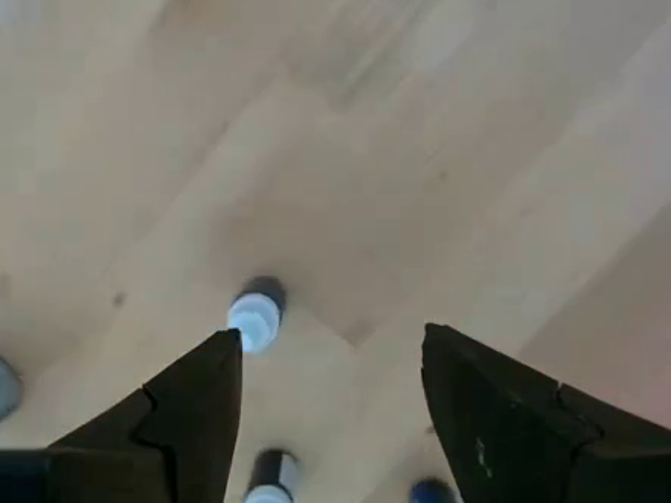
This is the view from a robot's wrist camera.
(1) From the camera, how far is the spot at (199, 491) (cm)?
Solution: 7.1 cm
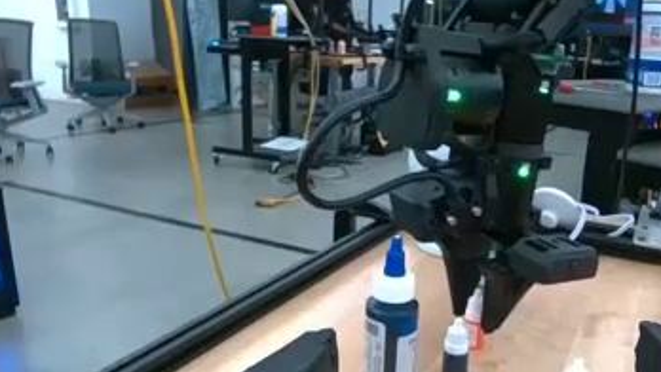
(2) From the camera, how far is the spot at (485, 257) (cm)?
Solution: 41.6 cm
